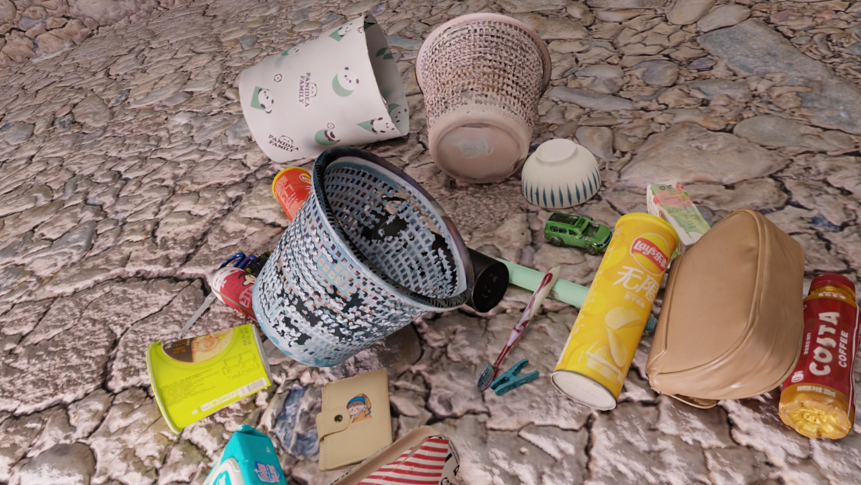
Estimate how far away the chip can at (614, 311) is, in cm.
66.3
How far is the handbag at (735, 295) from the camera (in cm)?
61.9
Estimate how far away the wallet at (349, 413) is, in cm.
69.0
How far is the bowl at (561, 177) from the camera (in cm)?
91.1
